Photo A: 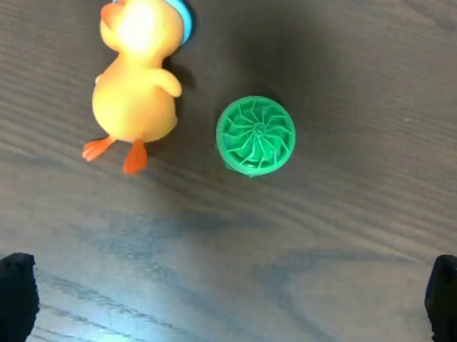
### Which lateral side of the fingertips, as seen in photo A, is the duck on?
left

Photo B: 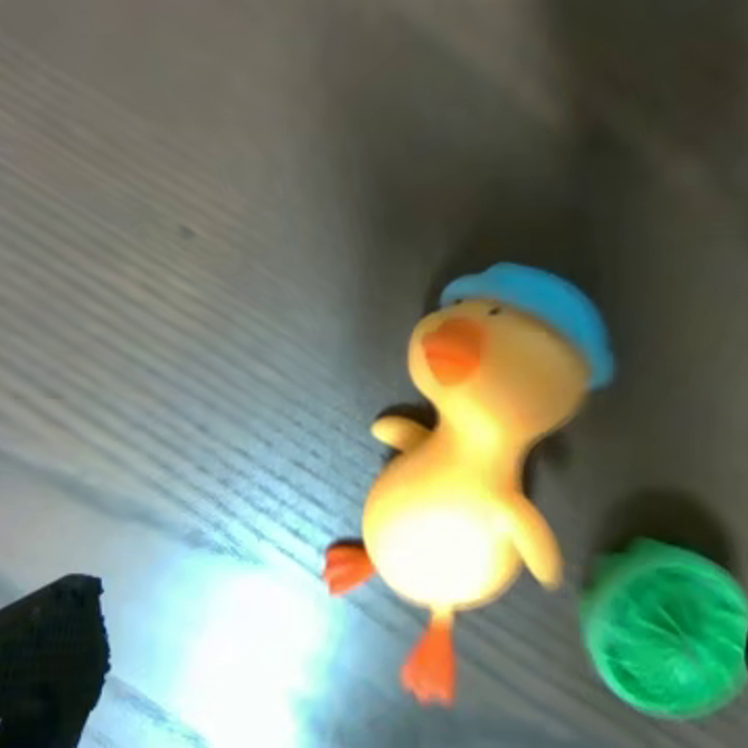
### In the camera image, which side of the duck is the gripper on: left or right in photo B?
left

